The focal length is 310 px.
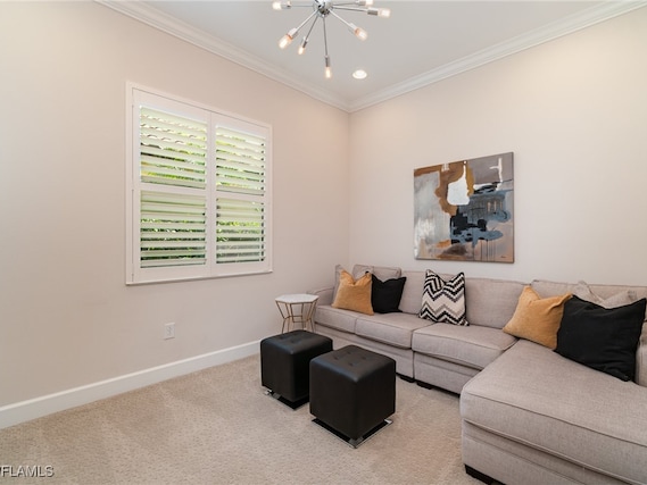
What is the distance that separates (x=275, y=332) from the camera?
361 cm

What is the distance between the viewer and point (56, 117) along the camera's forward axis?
2.31 m

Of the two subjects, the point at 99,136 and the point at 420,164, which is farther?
the point at 420,164

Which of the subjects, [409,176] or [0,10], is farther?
[409,176]

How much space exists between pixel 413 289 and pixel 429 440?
1636 mm

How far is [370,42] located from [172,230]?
103 inches

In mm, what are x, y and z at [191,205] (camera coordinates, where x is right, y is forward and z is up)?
(-1228, 2944, 352)

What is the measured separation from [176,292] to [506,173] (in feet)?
11.0

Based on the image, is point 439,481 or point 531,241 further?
point 531,241

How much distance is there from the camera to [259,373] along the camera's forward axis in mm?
2938

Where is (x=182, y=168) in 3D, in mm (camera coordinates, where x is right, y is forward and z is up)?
(-1285, 2885, 679)

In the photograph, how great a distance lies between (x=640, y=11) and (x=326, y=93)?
9.90 ft

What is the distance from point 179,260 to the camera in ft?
9.46

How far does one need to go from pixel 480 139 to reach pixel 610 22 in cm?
125

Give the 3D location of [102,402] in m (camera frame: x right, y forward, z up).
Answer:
(-1.67, 2.42, -1.22)

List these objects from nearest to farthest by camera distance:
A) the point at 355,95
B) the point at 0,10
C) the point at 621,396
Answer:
the point at 621,396, the point at 0,10, the point at 355,95

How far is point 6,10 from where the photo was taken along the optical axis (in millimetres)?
2137

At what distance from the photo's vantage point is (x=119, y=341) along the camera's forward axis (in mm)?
2583

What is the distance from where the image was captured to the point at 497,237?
117 inches

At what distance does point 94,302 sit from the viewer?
97.0 inches

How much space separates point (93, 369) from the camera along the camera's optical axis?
2.46m

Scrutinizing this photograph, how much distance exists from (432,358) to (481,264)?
122 centimetres

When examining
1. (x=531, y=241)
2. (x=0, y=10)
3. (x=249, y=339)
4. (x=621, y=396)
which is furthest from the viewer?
(x=249, y=339)
